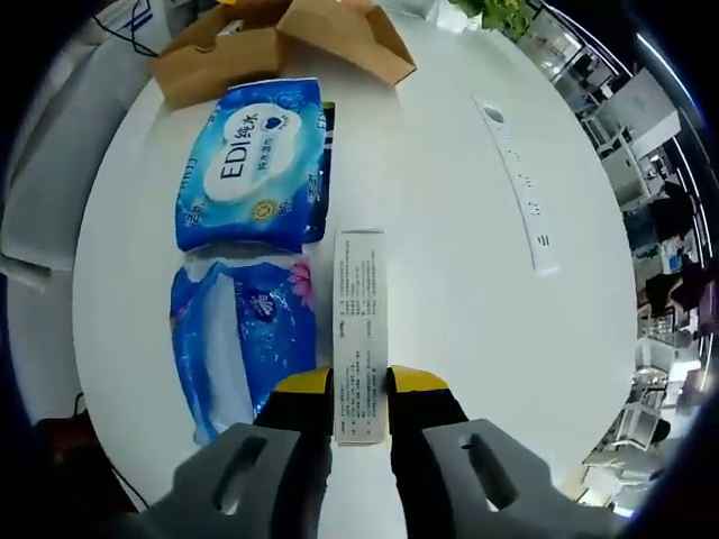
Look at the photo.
<question>How far would I have to move to get from the spot at pixel (554, 286) to the slim white carton @ (360, 337) in a straight line?</question>
<answer>0.268 m</answer>
<question>camera to the slim white carton @ (360, 337) distance pls</question>
<answer>0.111 m</answer>
<question>Please report the distance between the lens and the spot at pixel (389, 175).</question>
<answer>0.208 m</answer>
<question>Report the depth value at the spot at pixel (337, 134).</question>
<answer>0.210 m</answer>
<question>the spot at pixel (554, 286) vs the spot at pixel (199, 174), which is further away</question>
<answer>The spot at pixel (554, 286)</answer>
